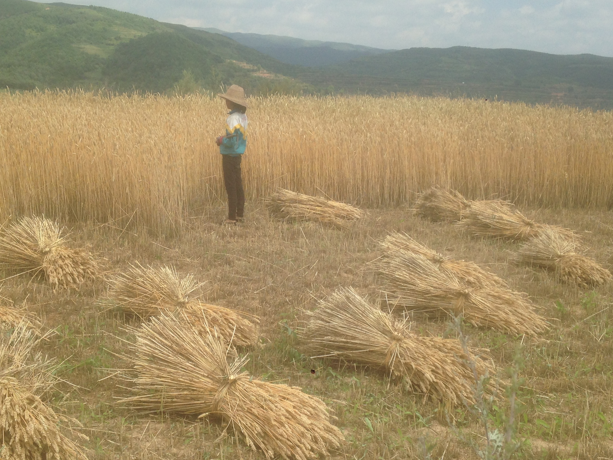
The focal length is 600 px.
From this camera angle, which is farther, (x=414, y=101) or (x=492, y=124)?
(x=414, y=101)

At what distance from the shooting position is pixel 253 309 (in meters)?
4.67

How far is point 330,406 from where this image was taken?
3.19 m

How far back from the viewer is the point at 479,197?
8722mm

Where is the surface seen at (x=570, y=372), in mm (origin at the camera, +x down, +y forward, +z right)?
(894, 3800, 1655)

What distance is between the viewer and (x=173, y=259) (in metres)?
5.83

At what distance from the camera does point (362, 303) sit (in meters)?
3.77

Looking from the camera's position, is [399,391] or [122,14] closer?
[399,391]

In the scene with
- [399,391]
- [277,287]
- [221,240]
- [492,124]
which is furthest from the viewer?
[492,124]

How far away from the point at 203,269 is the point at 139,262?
0.59 m

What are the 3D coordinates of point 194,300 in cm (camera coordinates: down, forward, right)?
(49, 411, -77)

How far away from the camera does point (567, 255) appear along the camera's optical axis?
566 cm

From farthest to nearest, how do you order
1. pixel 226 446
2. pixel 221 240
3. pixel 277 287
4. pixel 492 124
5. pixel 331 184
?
1. pixel 492 124
2. pixel 331 184
3. pixel 221 240
4. pixel 277 287
5. pixel 226 446

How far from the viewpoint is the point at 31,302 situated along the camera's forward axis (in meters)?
4.62

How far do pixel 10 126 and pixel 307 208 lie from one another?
142 inches

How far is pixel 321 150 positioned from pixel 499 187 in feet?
8.88

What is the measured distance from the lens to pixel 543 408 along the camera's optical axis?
337 cm

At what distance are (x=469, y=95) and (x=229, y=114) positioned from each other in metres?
22.2

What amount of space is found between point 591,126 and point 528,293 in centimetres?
670

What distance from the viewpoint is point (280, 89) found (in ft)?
70.3

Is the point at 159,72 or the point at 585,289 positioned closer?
the point at 585,289

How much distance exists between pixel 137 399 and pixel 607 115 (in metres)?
13.3

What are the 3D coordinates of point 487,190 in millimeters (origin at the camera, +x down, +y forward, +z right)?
(-560, 8925, 2627)
